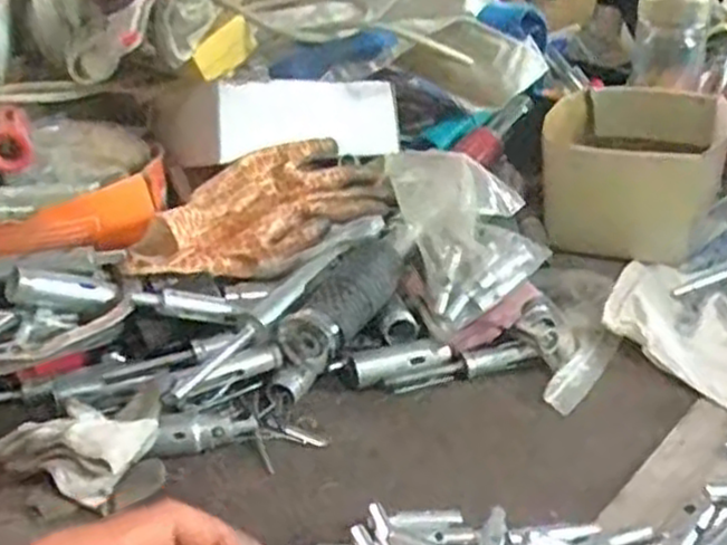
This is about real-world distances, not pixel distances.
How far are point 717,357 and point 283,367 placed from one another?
30.4 cm

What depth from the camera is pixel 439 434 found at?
532mm

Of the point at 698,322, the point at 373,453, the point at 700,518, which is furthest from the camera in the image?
the point at 698,322

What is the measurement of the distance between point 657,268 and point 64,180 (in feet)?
1.505

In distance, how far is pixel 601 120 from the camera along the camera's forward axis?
0.793 metres

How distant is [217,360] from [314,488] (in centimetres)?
10.3

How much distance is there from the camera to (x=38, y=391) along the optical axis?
0.543 metres

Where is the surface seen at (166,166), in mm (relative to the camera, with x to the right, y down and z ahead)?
(-151, -81, 638)

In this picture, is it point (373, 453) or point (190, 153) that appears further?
point (190, 153)

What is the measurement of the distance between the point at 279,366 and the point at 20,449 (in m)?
0.164

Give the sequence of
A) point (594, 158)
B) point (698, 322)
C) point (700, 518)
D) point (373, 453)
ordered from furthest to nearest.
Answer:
point (594, 158) > point (698, 322) > point (373, 453) > point (700, 518)

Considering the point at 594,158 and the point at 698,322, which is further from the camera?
the point at 594,158

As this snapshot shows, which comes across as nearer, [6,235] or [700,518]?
[700,518]

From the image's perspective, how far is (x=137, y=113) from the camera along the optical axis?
2.190ft

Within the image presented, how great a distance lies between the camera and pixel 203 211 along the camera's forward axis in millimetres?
584

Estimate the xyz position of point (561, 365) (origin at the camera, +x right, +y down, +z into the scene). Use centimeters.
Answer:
(13.4, 6.3, 56.1)

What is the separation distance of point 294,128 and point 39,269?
22.3 cm

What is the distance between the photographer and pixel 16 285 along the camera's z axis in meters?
0.525

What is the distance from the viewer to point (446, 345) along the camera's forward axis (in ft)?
1.887

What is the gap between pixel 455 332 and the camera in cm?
57.8

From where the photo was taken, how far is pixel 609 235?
2.246 ft

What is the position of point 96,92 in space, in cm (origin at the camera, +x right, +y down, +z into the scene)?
(-20.5, -13.8, 63.9)

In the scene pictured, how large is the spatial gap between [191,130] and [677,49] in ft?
1.572
